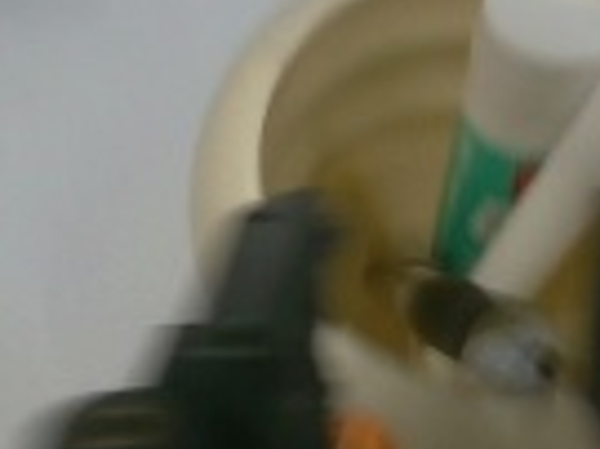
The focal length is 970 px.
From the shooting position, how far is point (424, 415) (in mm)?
140

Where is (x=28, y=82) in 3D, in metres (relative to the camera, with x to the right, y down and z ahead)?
(-0.077, -0.040, 0.280)

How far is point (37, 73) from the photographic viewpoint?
28.1cm

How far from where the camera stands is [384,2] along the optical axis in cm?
17.4

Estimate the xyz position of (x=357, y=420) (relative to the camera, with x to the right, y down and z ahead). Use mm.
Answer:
(9, 29, 142)

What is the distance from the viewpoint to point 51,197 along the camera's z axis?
266 millimetres

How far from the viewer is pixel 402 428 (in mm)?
143

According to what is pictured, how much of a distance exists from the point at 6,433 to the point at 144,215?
0.065m

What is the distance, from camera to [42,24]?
0.941ft

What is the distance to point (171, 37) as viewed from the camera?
0.928ft

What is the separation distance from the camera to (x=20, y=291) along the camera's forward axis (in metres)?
0.257

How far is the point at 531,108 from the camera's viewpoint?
16.6 cm

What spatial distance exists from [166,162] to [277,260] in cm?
18.2

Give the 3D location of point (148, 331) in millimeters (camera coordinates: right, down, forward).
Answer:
(-38, 27, 251)

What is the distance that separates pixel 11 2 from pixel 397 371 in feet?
0.657
